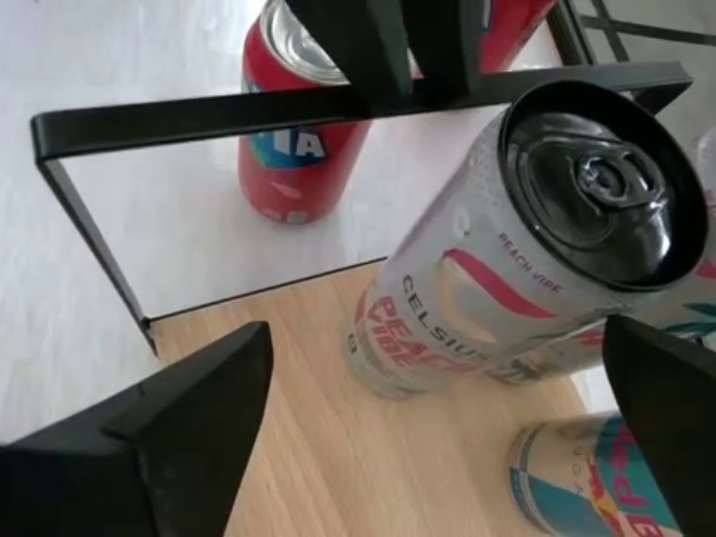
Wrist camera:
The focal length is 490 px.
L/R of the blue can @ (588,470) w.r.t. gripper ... right
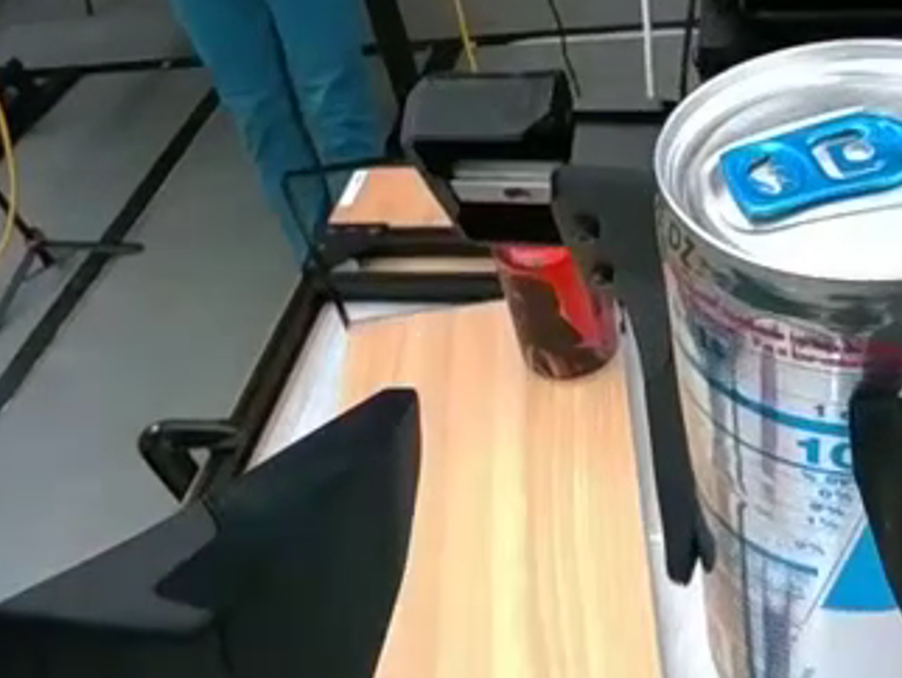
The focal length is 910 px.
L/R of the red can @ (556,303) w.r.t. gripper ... left
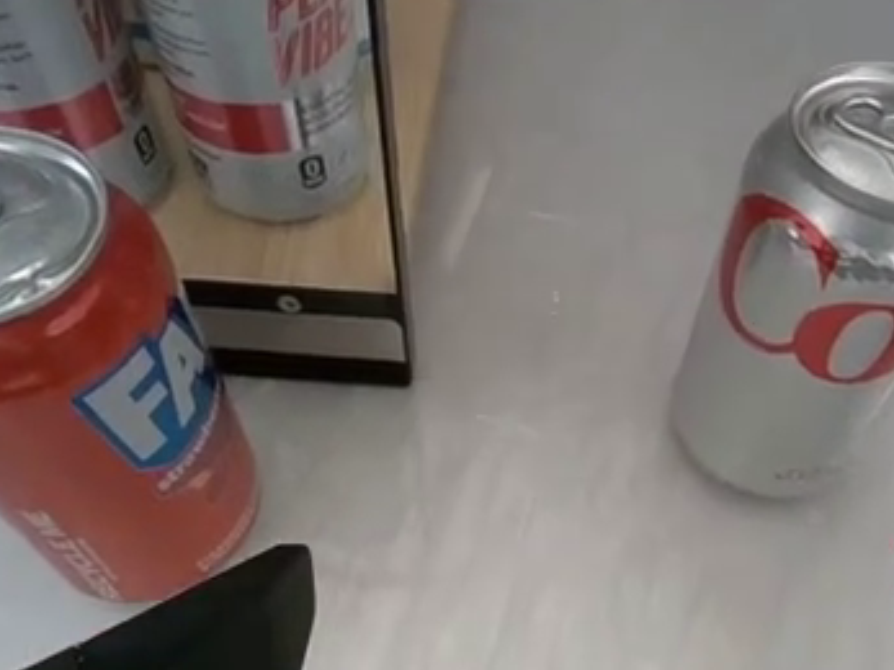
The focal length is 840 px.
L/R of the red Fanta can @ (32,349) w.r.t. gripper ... left
